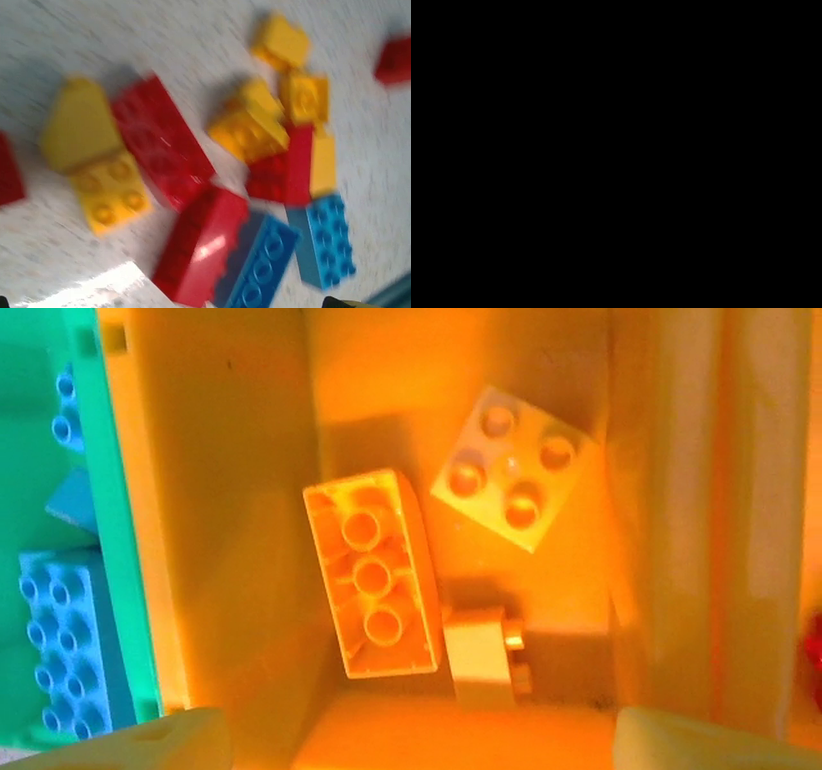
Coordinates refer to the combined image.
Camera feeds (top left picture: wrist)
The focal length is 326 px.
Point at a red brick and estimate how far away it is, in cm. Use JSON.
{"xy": [198, 244], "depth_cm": 16.4}
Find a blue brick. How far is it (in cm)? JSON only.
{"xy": [257, 265], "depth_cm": 19.0}
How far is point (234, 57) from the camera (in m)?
0.192
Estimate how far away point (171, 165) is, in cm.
16.4
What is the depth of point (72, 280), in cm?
17.1
